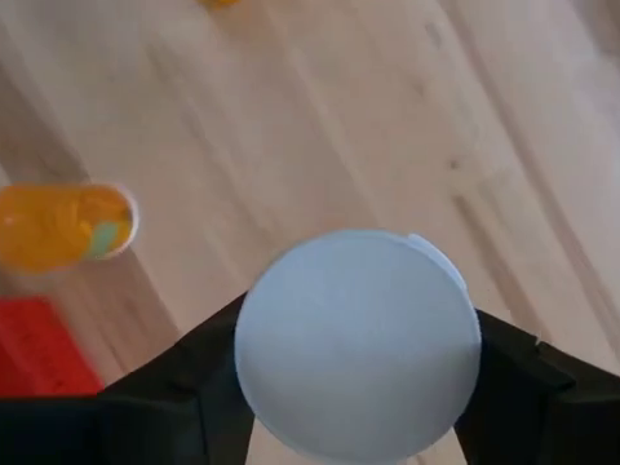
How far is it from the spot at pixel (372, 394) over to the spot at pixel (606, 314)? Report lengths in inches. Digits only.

9.2

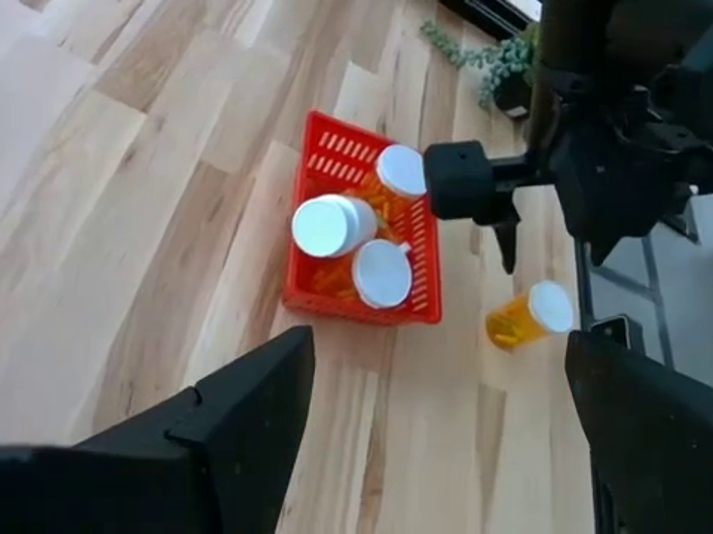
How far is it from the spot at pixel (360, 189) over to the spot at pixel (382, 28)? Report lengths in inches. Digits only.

10.2

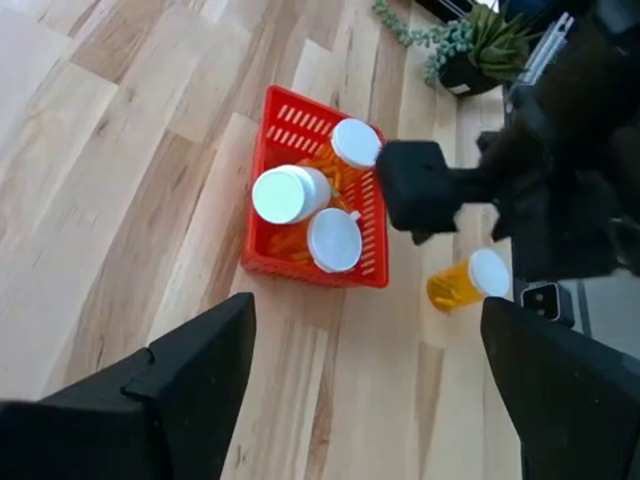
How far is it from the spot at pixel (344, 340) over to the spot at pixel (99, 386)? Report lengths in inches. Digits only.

12.2

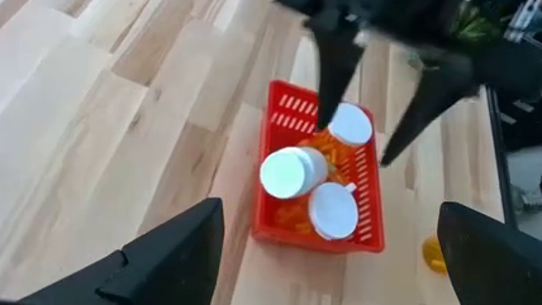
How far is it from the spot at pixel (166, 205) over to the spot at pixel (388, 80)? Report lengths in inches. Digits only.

13.7

